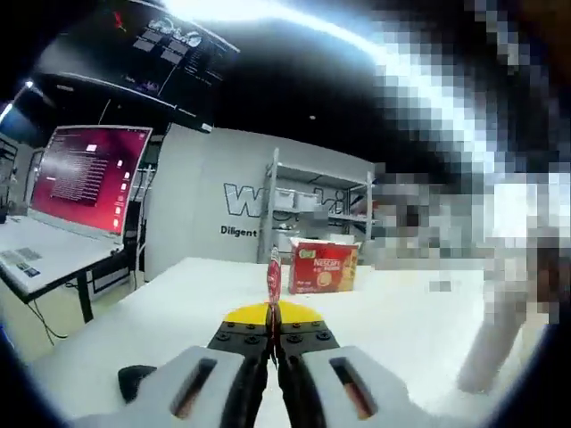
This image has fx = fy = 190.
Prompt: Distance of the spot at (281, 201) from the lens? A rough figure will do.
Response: It's 2.4 meters away.

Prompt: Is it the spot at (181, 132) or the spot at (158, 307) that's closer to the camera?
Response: The closer one is the spot at (158, 307).

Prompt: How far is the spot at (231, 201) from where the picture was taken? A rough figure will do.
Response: Around 2.7 meters.

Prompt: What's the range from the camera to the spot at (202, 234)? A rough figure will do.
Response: The spot at (202, 234) sits about 2.6 meters away.

